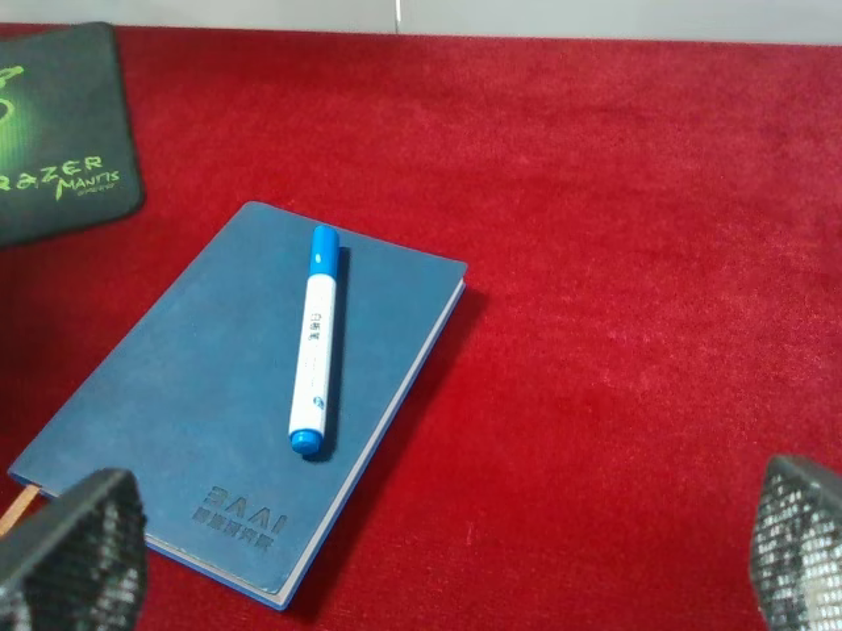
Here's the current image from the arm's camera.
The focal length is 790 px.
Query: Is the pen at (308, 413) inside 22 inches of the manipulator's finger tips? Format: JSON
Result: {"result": true}
